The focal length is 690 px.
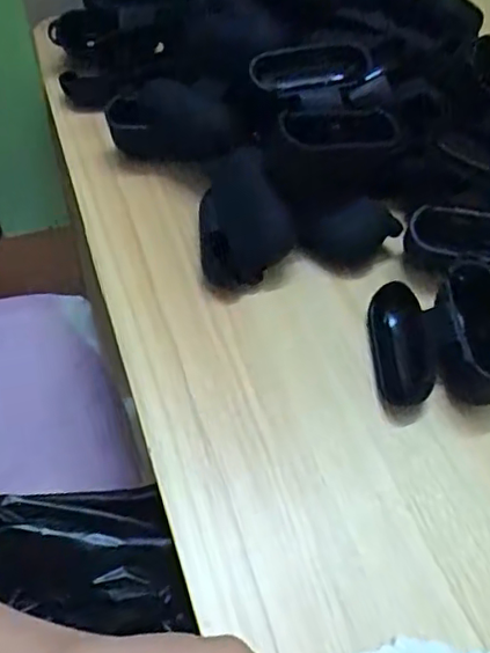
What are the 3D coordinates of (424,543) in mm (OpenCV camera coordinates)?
(75, 91, 293)

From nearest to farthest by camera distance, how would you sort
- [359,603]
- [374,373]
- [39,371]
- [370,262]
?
[359,603] → [374,373] → [370,262] → [39,371]

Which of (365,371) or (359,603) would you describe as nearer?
(359,603)

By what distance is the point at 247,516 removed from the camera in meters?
0.304

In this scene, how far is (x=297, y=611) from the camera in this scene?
278 mm

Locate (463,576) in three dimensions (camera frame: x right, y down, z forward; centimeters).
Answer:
(8.9, 10.1, 28.6)

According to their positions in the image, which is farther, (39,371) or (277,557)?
(39,371)

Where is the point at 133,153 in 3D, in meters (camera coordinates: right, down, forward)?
(-0.065, -0.101, 0.394)

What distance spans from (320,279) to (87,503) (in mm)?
159

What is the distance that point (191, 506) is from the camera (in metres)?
0.305

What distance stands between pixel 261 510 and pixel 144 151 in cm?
21.3

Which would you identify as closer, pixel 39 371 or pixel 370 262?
pixel 370 262

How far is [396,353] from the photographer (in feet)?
1.075

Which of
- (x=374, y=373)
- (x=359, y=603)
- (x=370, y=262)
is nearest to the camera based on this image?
(x=359, y=603)

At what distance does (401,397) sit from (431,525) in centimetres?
5.7

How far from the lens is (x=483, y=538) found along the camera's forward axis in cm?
29.5

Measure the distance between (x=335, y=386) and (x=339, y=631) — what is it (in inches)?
4.26

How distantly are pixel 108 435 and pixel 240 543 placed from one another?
0.806ft

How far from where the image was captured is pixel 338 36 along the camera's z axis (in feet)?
1.201

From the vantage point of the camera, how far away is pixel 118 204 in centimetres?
38.7

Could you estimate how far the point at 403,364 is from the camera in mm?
323

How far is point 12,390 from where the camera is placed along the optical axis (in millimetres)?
506

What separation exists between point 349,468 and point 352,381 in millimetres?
42
